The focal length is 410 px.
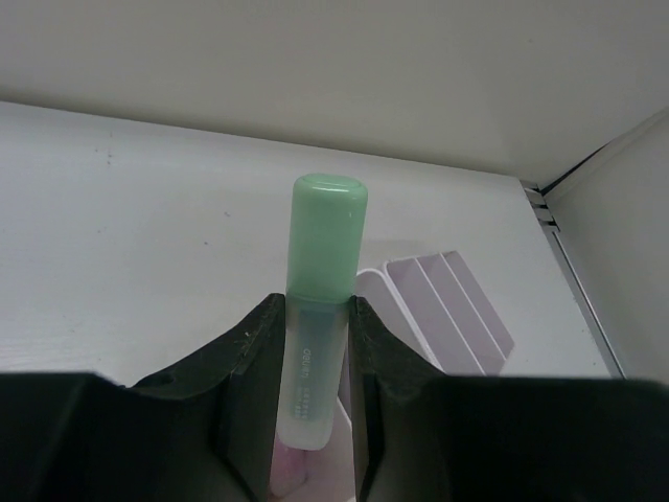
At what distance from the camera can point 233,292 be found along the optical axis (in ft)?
1.056

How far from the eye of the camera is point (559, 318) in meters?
0.489

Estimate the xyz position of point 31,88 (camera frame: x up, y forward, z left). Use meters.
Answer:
(0.129, 0.308, 0.228)

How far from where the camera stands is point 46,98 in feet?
1.042

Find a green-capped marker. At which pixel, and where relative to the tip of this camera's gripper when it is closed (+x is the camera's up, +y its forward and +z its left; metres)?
(319, 315), offset (-0.004, -0.002, -0.001)

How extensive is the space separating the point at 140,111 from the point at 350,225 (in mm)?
295

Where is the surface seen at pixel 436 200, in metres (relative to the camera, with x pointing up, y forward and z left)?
(0.068, 0.484, -0.125)

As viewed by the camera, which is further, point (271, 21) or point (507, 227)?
point (507, 227)

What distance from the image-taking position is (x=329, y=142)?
443mm

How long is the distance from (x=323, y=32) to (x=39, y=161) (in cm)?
23.7

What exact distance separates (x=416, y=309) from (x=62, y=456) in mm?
259

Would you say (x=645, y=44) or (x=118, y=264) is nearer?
(x=118, y=264)

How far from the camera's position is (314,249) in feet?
0.459

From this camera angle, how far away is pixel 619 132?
21.74 inches

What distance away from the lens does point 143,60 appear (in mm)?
307

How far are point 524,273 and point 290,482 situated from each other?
0.383m

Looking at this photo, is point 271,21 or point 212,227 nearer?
point 271,21

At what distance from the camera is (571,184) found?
632mm
